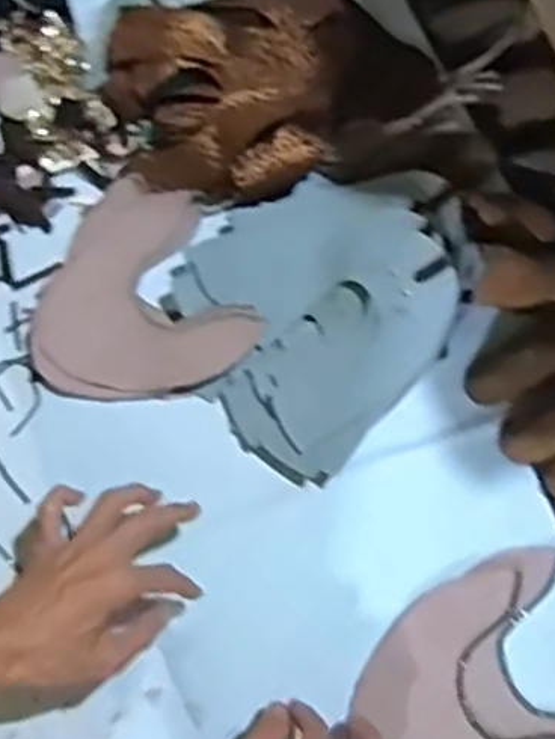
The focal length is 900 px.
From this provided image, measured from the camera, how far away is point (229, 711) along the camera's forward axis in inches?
25.78

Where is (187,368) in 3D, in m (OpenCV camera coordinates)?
(-0.075, 0.000, 0.725)

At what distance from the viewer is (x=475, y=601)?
70.5cm

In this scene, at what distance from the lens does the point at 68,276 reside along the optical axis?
739 millimetres

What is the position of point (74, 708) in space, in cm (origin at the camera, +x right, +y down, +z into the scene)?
(-14.9, 24.6, 64.4)

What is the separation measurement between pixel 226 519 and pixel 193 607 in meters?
0.070

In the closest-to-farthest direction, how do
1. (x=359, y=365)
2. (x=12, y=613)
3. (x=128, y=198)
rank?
(x=12, y=613) → (x=359, y=365) → (x=128, y=198)

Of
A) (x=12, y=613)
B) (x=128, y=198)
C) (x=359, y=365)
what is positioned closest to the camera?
(x=12, y=613)

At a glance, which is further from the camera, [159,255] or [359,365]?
[159,255]

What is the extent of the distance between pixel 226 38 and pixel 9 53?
19.2cm

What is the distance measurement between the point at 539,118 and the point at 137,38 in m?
0.408

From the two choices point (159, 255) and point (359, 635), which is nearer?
point (359, 635)

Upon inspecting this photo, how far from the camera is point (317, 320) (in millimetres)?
714

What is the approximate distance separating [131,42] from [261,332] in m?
0.272

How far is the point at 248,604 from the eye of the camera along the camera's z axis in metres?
0.681

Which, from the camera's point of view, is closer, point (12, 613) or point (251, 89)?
point (12, 613)

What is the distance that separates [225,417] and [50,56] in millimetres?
349

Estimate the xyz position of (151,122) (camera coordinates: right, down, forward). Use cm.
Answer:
(-10.7, -20.5, 74.3)

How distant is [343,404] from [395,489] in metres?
0.088

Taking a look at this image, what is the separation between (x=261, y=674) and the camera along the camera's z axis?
66.5cm

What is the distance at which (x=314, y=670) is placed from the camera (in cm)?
67.2

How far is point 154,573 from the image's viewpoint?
23.03 inches

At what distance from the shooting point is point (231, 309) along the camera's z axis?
727mm
